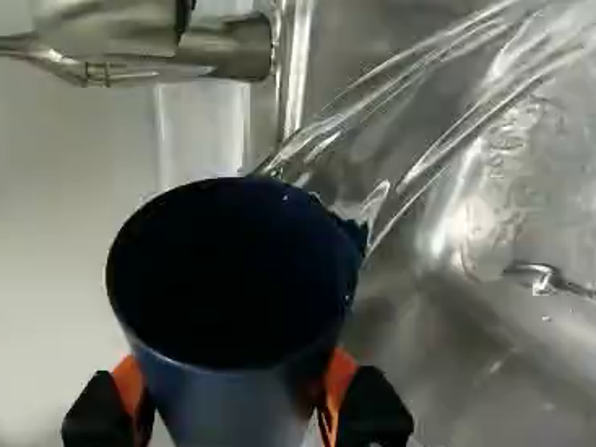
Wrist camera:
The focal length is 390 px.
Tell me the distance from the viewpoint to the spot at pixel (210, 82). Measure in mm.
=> About 447 millimeters.
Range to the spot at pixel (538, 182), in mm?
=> About 430 millimeters.
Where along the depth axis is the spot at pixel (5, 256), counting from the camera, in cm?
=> About 40.9 centimeters.
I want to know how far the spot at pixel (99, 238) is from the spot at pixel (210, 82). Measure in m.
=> About 0.232 meters.
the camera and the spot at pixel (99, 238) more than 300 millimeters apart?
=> Yes.
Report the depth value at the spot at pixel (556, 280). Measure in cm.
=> About 42.4 centimeters.
